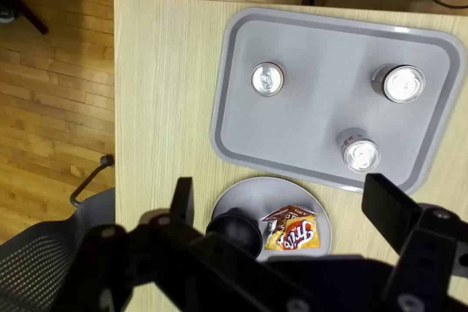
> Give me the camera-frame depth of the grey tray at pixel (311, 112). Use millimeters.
That's 612 mm.
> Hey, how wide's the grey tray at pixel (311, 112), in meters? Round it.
That'd be about 0.41 m.
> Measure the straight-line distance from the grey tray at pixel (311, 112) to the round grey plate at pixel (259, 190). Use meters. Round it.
About 0.20 m, straight-line.
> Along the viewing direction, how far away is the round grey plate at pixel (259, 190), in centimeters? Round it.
I'd say 68 cm.
